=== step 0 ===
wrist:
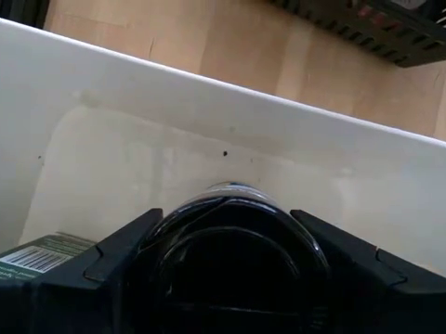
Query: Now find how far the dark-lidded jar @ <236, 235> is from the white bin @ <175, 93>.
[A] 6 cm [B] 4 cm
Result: [A] 6 cm
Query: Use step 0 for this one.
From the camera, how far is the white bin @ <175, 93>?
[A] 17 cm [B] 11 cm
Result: [B] 11 cm
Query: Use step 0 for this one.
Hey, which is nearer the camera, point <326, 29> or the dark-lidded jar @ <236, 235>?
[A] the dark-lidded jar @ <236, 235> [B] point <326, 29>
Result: [A] the dark-lidded jar @ <236, 235>
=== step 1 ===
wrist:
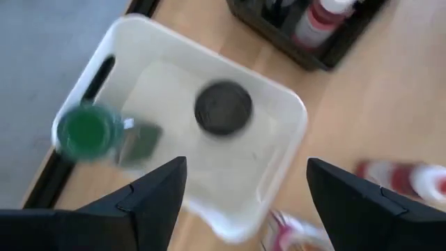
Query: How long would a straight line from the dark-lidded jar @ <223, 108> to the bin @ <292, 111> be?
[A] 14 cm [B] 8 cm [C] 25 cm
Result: [B] 8 cm
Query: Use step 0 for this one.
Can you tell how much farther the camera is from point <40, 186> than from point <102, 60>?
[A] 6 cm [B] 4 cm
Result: [A] 6 cm
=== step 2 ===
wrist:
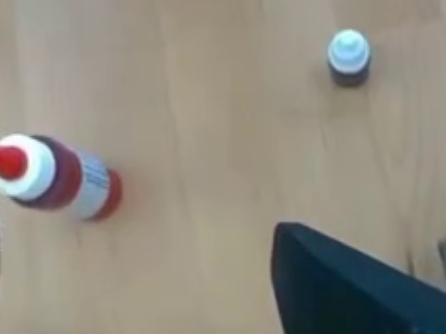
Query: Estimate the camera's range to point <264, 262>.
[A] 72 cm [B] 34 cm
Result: [B] 34 cm
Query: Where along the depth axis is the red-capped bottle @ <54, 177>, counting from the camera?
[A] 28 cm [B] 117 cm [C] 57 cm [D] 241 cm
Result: [A] 28 cm
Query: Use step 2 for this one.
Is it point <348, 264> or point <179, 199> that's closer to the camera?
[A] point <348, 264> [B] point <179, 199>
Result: [A] point <348, 264>
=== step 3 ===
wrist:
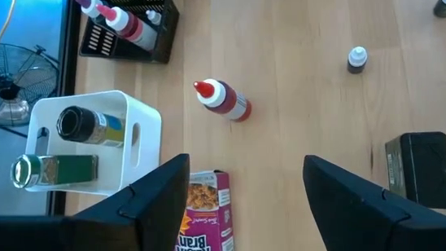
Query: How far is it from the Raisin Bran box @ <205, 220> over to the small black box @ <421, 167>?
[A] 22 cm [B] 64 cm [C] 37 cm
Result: [A] 22 cm
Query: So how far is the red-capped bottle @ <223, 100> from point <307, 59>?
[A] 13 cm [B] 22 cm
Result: [A] 13 cm
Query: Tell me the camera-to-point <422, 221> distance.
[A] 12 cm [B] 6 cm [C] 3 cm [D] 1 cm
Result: [B] 6 cm
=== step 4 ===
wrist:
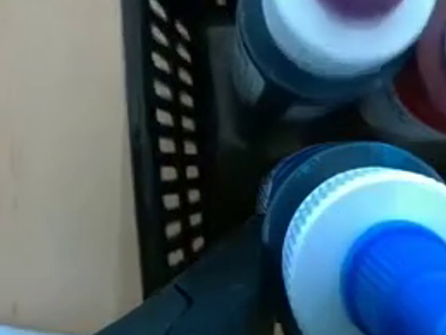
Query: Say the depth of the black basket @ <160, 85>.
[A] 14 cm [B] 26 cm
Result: [A] 14 cm
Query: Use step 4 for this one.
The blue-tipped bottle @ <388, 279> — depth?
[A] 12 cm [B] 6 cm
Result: [B] 6 cm
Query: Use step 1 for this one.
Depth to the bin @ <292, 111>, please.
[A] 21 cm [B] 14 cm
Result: [A] 21 cm
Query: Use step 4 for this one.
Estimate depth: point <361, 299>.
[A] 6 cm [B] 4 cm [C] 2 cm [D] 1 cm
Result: [A] 6 cm
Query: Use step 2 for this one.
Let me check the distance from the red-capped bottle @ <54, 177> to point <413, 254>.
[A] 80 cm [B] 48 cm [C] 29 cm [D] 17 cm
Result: [D] 17 cm
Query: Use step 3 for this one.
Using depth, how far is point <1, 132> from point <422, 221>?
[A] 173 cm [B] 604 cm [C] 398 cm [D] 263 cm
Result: [D] 263 cm
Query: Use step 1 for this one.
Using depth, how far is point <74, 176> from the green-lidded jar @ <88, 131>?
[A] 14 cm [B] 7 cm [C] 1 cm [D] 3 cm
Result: [A] 14 cm
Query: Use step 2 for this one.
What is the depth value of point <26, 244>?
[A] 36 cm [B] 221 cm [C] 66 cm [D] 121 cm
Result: [A] 36 cm
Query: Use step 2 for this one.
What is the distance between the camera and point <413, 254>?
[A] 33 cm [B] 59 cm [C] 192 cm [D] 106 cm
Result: [A] 33 cm
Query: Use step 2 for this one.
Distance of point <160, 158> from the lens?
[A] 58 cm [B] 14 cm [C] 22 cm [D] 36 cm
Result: [D] 36 cm
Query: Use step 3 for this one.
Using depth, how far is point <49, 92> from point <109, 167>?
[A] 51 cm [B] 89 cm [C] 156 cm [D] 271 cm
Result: [C] 156 cm
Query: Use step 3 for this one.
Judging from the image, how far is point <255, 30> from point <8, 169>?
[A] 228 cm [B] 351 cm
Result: [A] 228 cm
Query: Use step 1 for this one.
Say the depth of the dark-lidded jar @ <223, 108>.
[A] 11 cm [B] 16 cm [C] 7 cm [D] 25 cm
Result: [B] 16 cm
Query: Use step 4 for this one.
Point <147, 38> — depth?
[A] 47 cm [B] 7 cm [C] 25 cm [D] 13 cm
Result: [D] 13 cm
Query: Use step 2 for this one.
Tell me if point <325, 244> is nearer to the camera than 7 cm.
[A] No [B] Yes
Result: [A] No
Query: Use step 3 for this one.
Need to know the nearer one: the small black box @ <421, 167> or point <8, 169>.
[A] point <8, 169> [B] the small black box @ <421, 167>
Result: [B] the small black box @ <421, 167>
